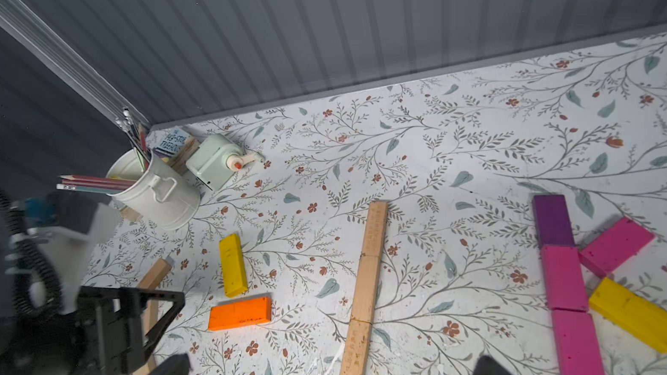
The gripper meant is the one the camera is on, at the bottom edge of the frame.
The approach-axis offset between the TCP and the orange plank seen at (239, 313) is 22.7 centimetres.
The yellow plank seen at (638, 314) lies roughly 32.0 centimetres from the fingertips.
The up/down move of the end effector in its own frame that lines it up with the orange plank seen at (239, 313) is 20.6 centimetres down.
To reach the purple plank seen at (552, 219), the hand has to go right.
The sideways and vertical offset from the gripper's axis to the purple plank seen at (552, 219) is 24.2 centimetres right and 6.4 centimetres down.
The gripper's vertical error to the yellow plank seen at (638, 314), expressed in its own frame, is 10.6 centimetres down.
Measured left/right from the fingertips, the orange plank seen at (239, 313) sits 12.9 centimetres left.
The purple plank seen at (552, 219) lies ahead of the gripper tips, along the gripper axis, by 21.9 centimetres.
